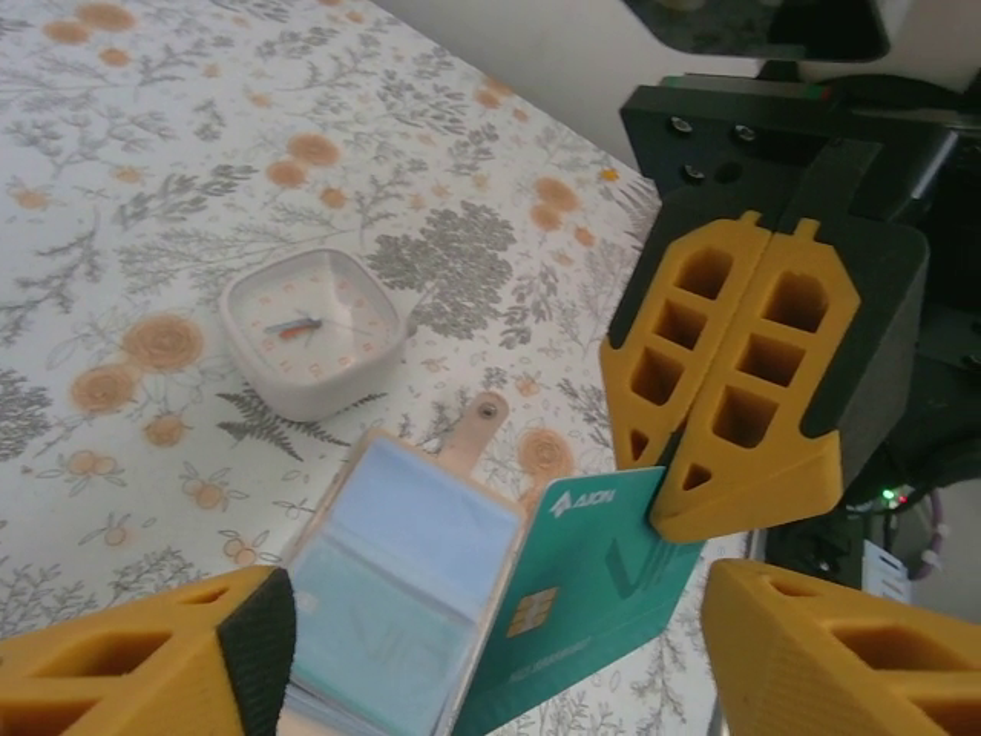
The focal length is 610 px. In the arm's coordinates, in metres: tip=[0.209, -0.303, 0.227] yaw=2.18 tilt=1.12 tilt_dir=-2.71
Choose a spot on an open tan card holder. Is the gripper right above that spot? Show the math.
Open tan card holder: at (391, 589)
Spot straight below the gripper: (491, 597)
Error right in the image ≈ 0.022 m (measured in the arm's xy plane; from this camera angle, the point appears left of the landing spot)
Error up in the image ≈ 0.063 m
Image right, in the arm's axes = (cos(yaw), sin(yaw)) = (cos(2.18), sin(2.18)) = (-0.572, 0.820)
Image up, in the arm's axes = (-sin(yaw), cos(yaw)) = (-0.820, -0.572)
Move = error right × image right + error up × image up = 0.022 × (-0.572, 0.820) + 0.063 × (-0.820, -0.572) = (-0.064, -0.018) m
New position = tip + move = (0.209, -0.303) + (-0.064, -0.018) = (0.145, -0.321) m
Distance to move = √((-0.064)² + (-0.018)²) = 0.066 m
Lined up (within 0.02 m)? 0.066 ≥ 0.02, so no
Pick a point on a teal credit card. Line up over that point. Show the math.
Teal credit card: at (590, 614)
Spot straight below the gripper: (491, 597)
Error right in the image ≈ 0.028 m
Error up in the image ≈ 0.005 m (measured in the arm's xy plane; from this camera angle, the point appears below the landing spot)
Image right, in the arm's axes = (cos(yaw), sin(yaw)) = (cos(2.18), sin(2.18)) = (-0.572, 0.820)
Image up, in the arm's axes = (-sin(yaw), cos(yaw)) = (-0.820, -0.572)
Move = error right × image right + error up × image up = 0.028 × (-0.572, 0.820) + 0.005 × (-0.820, -0.572) = (-0.020, 0.020) m
New position = tip + move = (0.209, -0.303) + (-0.020, 0.020) = (0.189, -0.283) m
Distance to move = √((-0.020)² + 0.020²) = 0.028 m
Lined up to begin with (within 0.02 m)? 0.028 ≥ 0.02, so no
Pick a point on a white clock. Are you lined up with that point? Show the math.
White clock: at (311, 330)
Spot straight below the gripper: (491, 597)
Error right in the image ≈ -0.041 m
Error up in the image ≈ 0.195 m
Image right, in the arm's axes = (cos(yaw), sin(yaw)) = (cos(2.18), sin(2.18)) = (-0.572, 0.820)
Image up, in the arm's axes = (-sin(yaw), cos(yaw)) = (-0.820, -0.572)
Move = error right × image right + error up × image up = -0.041 × (-0.572, 0.820) + 0.195 × (-0.820, -0.572) = (-0.136, -0.145) m
New position = tip + move = (0.209, -0.303) + (-0.136, -0.145) = (0.073, -0.448) m
Distance to move = √((-0.136)² + (-0.145)²) = 0.199 m
Lined up (within 0.02 m)? 0.199 ≥ 0.02, so no
